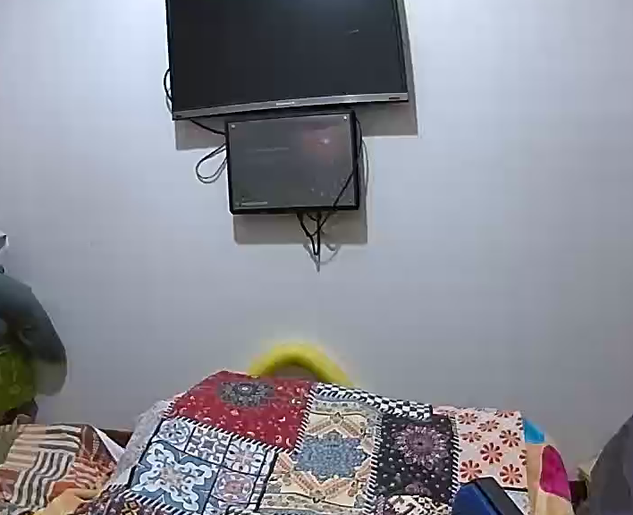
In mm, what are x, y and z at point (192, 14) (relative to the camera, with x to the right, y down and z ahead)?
(-364, -793, 1633)

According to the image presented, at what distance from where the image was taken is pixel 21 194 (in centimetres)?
185.1

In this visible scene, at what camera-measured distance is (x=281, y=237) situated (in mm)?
1729

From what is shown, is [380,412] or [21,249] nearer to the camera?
[380,412]

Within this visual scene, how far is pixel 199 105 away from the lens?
1661 mm

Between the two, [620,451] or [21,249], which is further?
[21,249]

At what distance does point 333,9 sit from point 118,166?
2.909 feet

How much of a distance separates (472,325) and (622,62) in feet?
3.29

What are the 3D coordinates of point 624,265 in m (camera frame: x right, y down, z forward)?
(0.987, -0.005, 1.564)

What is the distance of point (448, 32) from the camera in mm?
1589

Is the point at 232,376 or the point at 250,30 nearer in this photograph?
the point at 232,376

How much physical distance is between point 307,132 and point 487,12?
709mm

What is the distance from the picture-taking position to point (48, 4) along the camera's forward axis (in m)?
1.78

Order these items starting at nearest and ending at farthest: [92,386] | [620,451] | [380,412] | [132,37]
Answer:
[380,412], [620,451], [132,37], [92,386]

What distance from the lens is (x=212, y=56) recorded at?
163.9cm

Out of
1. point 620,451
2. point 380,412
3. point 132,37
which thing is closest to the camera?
point 380,412

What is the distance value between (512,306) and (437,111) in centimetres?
62.6

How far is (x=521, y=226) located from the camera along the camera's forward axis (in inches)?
63.41

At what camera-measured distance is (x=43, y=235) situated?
1.85 meters

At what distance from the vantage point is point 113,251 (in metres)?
1.82

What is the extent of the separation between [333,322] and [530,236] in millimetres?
679

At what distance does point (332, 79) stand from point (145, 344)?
108.1 cm

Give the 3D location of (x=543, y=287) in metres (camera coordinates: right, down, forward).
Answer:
(0.708, 0.073, 1.616)
